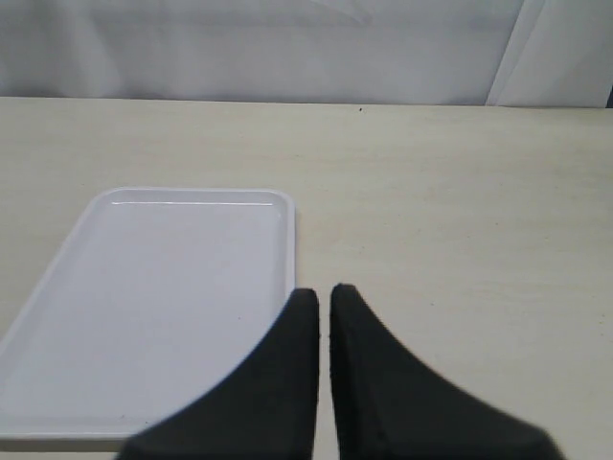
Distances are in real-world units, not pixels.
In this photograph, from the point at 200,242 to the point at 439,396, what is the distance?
1.236 feet

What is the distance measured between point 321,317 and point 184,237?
157 mm

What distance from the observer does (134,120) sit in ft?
2.096

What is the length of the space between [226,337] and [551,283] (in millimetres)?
267

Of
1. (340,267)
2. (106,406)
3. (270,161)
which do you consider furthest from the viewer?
(270,161)

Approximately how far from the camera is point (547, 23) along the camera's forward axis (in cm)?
60.3

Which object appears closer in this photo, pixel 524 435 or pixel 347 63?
pixel 524 435

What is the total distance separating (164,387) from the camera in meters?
0.305

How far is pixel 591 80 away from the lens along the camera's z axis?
0.649m

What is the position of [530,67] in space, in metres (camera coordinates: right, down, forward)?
(0.303, -0.193, 0.644)

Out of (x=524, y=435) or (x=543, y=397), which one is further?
(x=543, y=397)

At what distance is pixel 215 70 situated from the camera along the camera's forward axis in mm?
677

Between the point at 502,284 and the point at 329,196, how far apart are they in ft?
0.612

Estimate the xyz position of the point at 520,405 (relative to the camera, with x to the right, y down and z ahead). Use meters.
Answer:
(0.136, 0.123, 0.301)

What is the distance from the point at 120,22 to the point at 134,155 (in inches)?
8.32

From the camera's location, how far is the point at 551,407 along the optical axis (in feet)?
0.986

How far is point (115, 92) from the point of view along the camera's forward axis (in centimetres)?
70.3

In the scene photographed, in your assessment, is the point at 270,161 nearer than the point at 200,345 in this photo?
No

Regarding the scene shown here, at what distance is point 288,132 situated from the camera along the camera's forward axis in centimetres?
61.8

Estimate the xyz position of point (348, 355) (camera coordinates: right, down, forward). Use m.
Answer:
(0.007, 0.025, 0.083)

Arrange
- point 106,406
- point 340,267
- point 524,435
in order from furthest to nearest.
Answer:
point 340,267 → point 106,406 → point 524,435

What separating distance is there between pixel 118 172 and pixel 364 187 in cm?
27.2

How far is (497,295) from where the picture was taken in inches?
14.98
